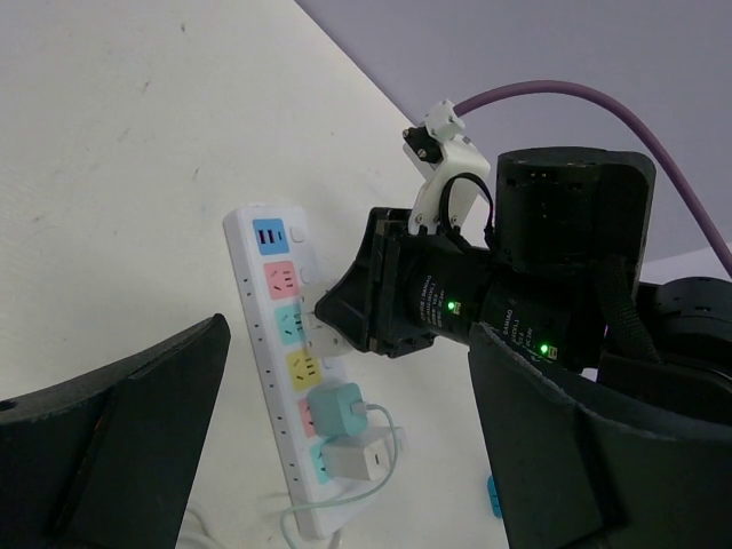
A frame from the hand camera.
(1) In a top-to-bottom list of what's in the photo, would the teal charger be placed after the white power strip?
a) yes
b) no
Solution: a
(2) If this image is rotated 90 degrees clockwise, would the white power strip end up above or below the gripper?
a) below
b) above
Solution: b
